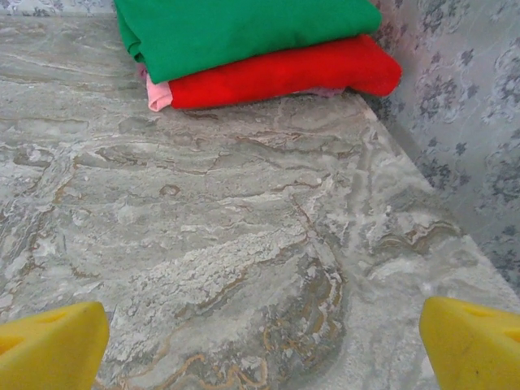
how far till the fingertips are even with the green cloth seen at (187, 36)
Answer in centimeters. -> about 22.1cm
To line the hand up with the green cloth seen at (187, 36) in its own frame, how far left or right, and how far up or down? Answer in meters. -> 0.061m left / 0.079m up
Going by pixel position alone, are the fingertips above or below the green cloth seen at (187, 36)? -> below
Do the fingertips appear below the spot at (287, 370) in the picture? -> no
